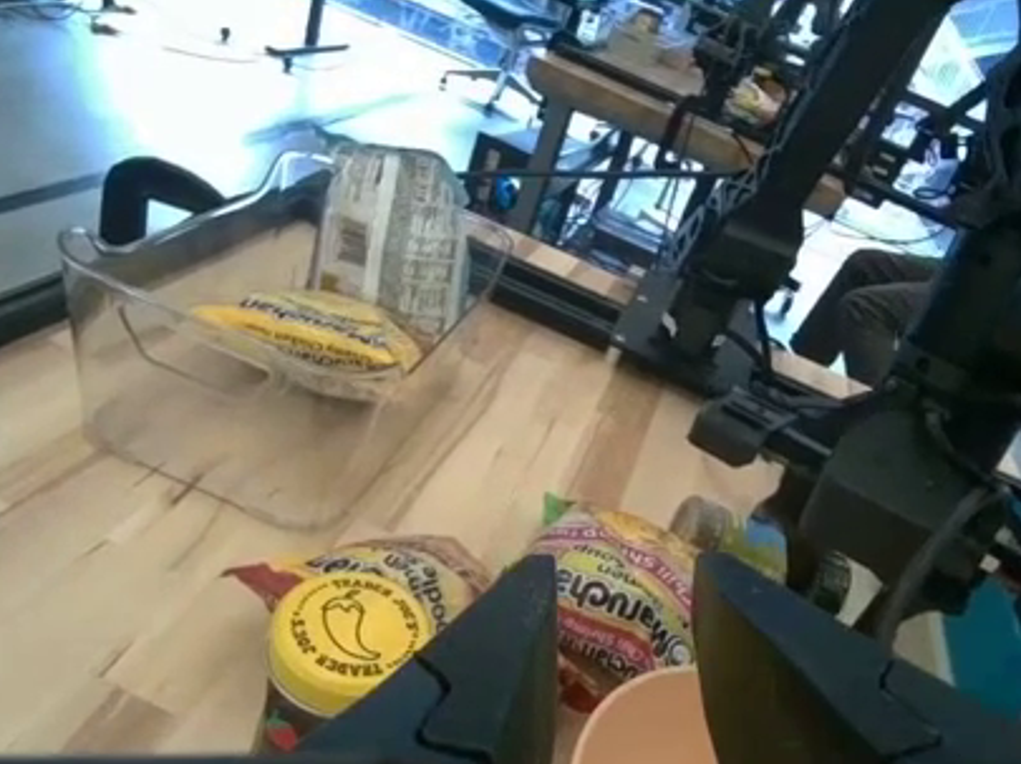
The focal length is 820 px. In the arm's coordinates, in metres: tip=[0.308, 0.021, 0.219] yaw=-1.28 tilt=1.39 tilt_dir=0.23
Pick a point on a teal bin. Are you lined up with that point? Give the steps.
Teal bin: at (1007, 659)
Spot straight below the gripper: below the image
Gap right in the image ~ 0.310 m
Gap up in the image ~ 0.248 m
Image right, in the arm's axes = (cos(yaw), sin(yaw)) = (cos(-1.28), sin(-1.28)) = (0.287, -0.958)
Image up, in the arm's axes = (-sin(yaw), cos(yaw)) = (0.958, 0.287)
Move = gap right * image right + gap up * image up = 0.310 * (0.287, -0.958) + 0.248 * (0.958, 0.287) = (0.327, -0.226) m
New position = tip + move = (0.308, 0.021) + (0.327, -0.226) = (0.635, -0.205) m
Distance to move = sqrt(0.327**2 + (-0.226)**2) = 0.397 m
Lined up (within 0.02 m)? 0.397 >= 0.02, so no
